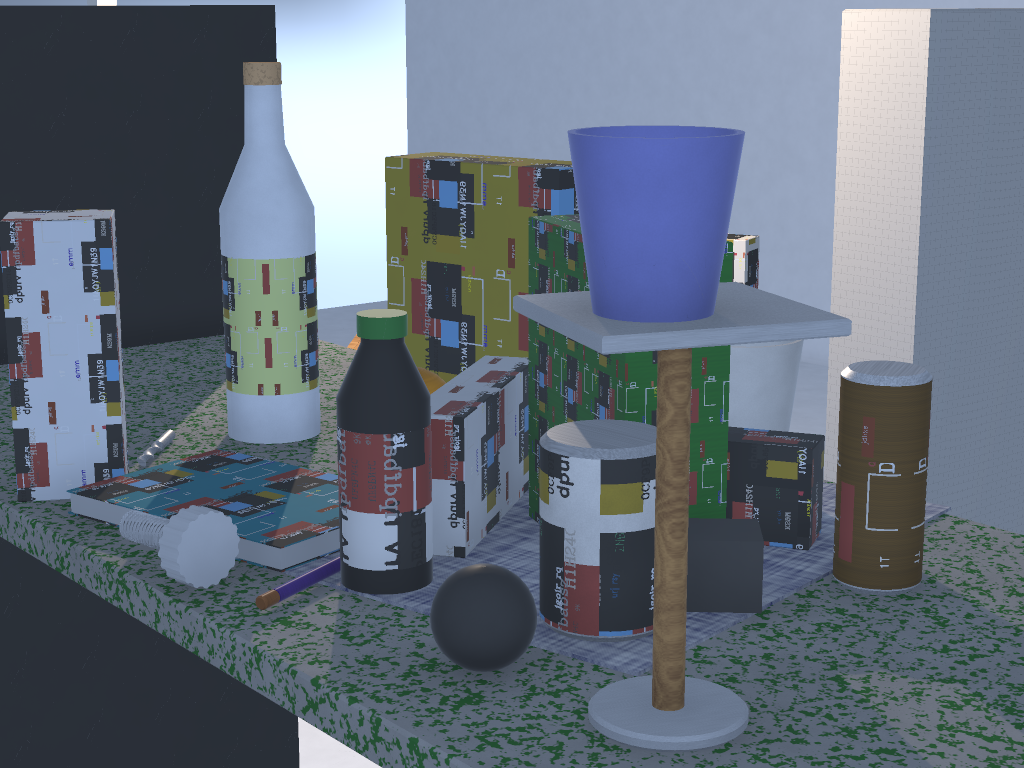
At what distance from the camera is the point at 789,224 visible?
5416 millimetres

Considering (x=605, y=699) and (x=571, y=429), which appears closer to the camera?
(x=605, y=699)

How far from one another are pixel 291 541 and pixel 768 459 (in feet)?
1.01

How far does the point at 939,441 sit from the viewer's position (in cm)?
270.1

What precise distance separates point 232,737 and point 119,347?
0.81 m

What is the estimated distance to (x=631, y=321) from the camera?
2.467 feet

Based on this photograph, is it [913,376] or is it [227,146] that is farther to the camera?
[227,146]

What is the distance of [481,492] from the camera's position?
1.10 meters

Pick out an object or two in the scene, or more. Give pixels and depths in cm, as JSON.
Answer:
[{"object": "bottle", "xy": [384, 462], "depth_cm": 98.9}, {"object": "cup", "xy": [654, 217], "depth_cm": 73.3}]

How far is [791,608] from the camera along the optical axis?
98.8 cm

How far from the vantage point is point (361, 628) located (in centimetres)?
95.8

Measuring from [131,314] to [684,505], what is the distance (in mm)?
1060

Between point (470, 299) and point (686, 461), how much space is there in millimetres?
562

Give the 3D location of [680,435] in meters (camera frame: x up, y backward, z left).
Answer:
(-0.024, -0.796, -0.079)

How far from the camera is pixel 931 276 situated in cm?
261.6

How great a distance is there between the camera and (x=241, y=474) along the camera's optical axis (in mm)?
1205

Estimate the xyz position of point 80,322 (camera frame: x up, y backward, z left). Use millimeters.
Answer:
(43, -1184, 302)

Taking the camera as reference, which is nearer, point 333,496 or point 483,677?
point 483,677
